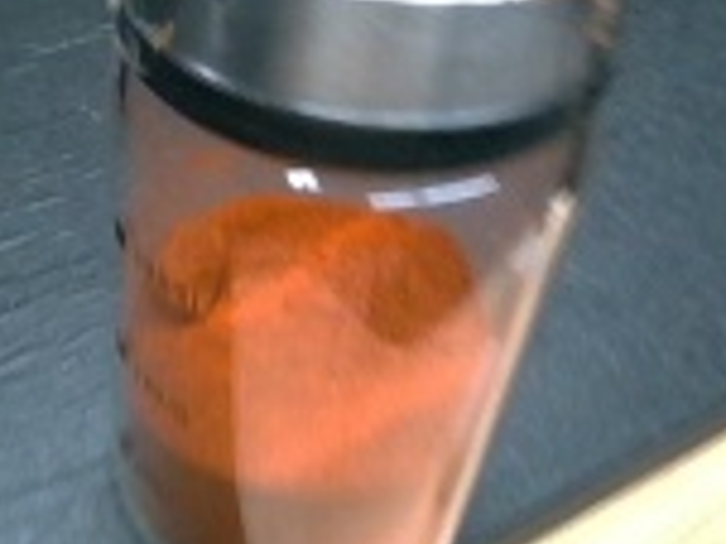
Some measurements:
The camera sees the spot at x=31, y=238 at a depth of 18.0 inches.
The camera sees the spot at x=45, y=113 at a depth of 20.7 inches.
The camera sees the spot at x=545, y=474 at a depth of 15.2 inches.
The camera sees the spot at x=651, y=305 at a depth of 17.7 inches.
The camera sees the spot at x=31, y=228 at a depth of 18.2 inches.
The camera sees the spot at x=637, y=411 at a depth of 16.2 inches.
